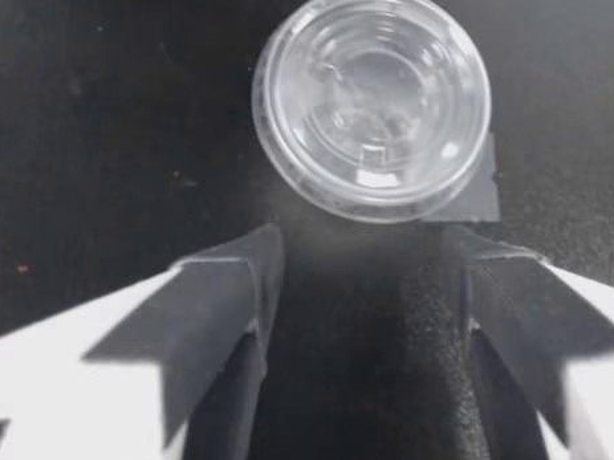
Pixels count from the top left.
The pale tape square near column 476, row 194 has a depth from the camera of 18.0 centimetres.
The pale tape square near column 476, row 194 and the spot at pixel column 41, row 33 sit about 9.7 centimetres from each other.
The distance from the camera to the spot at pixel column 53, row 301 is 16.8 centimetres.
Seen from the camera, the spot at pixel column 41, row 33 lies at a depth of 18.0 centimetres.
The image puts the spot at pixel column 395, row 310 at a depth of 17.3 centimetres.
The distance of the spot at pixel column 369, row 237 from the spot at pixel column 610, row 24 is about 7.8 centimetres.
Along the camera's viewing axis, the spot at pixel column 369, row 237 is 17.6 centimetres out.
